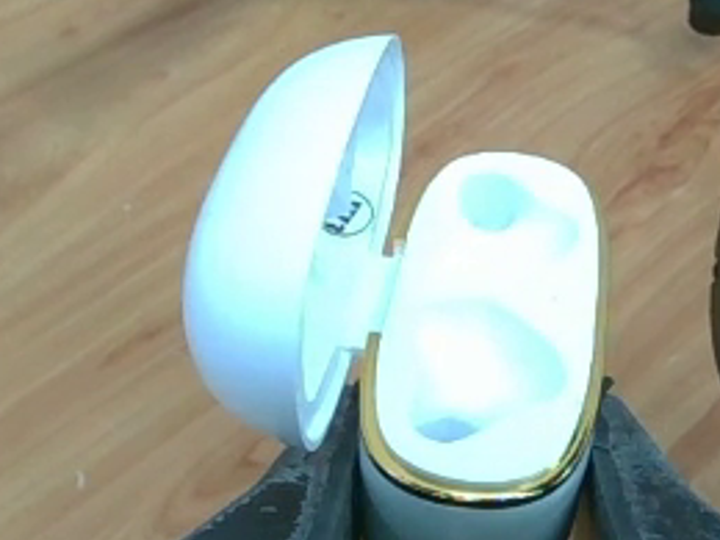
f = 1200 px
**Which lies at a shorter distance from the camera: point x=690, y=148 or point x=486, y=253?
1: point x=486, y=253
2: point x=690, y=148**
1

**Which lies at a shorter distance from the camera: point x=198, y=37 or point x=391, y=494?
1: point x=391, y=494
2: point x=198, y=37**
1

**In this photo, does point x=18, y=411 lie less than 90 cm from the point the shot was taken from?
1: No
2: Yes**
2

**Measure how far point x=690, y=148 and point x=189, y=383 are from each other.
1: 24.5 cm
2: 49.4 cm**
1

